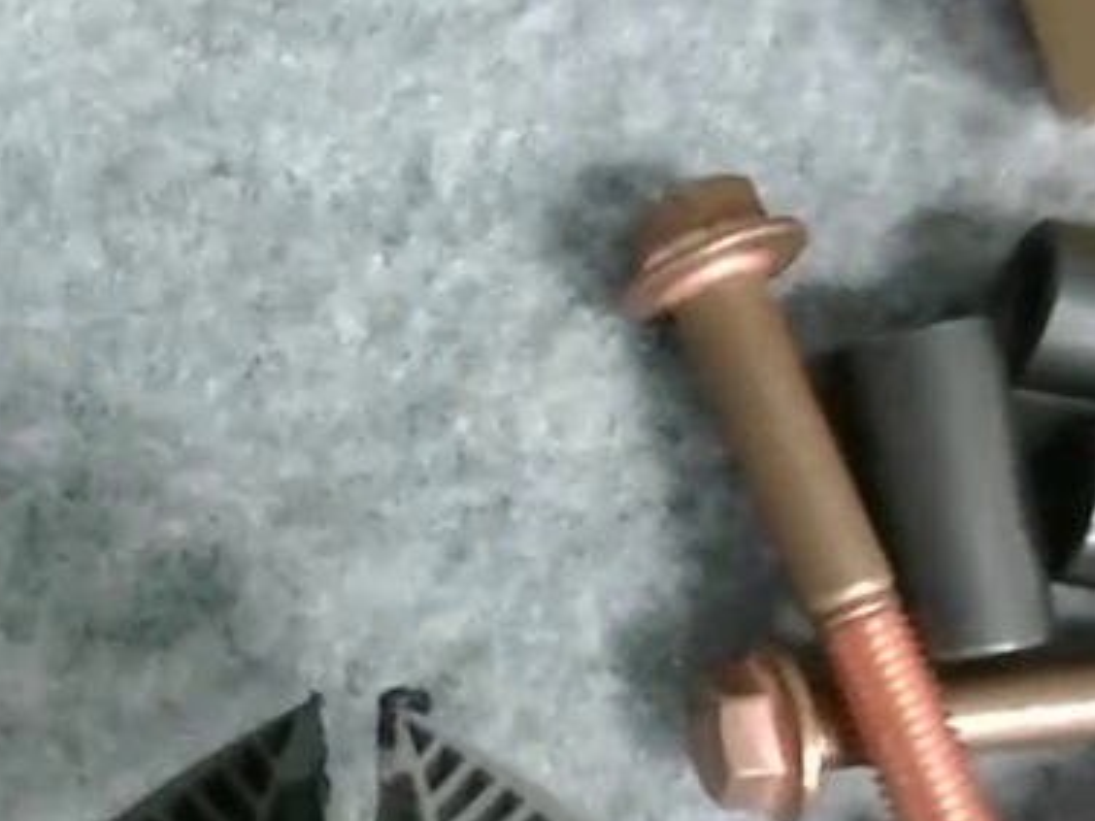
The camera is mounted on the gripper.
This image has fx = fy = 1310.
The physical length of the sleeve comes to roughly 34 mm.
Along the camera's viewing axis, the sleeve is 135 mm out.
